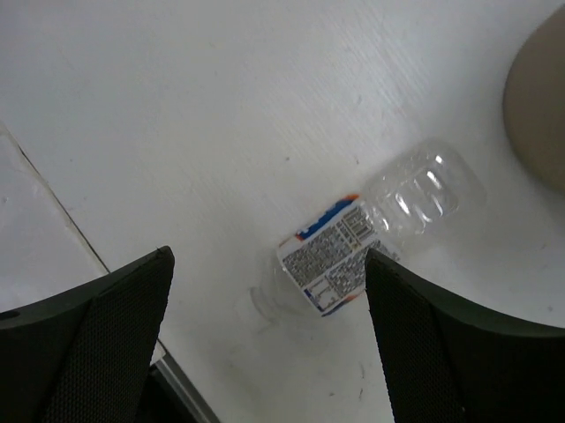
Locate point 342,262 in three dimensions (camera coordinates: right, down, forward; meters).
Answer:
(0.040, 0.031, 0.235)

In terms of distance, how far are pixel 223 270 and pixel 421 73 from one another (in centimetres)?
23.6

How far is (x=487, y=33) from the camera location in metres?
0.27

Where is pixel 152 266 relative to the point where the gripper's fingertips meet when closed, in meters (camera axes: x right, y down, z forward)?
(-0.041, 0.001, -0.025)

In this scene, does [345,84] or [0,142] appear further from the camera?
[0,142]

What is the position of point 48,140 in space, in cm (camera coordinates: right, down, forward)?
(-22.6, -7.4, 33.1)

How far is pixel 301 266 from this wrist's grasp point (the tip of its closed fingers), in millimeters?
93

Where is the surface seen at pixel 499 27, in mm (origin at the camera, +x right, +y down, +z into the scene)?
(168, -147, 265)

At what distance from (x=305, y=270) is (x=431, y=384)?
0.518 feet

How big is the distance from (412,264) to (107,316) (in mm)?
252

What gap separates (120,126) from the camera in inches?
12.52

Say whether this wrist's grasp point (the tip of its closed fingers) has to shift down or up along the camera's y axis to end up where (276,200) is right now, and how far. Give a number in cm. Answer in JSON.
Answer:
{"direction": "up", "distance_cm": 3.1}

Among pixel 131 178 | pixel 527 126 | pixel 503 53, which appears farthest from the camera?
pixel 131 178

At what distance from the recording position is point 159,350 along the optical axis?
32.9 cm

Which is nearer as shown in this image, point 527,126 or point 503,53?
point 527,126

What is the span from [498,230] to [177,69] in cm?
30.4

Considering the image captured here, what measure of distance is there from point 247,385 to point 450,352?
289 millimetres

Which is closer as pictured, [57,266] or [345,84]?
[345,84]

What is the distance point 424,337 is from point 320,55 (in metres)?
0.26

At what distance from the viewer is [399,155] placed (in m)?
0.28

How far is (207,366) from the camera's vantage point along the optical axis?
1.071ft

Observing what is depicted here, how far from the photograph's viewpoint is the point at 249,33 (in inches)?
11.53

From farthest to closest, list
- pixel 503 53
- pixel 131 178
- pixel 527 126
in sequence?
pixel 131 178, pixel 503 53, pixel 527 126

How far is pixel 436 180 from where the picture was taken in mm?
225

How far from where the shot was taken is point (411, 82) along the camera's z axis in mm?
277

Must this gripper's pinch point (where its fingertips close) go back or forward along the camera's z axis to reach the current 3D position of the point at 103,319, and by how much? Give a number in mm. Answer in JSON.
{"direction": "back", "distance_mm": 58}

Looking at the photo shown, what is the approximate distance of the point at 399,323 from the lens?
0.342ft
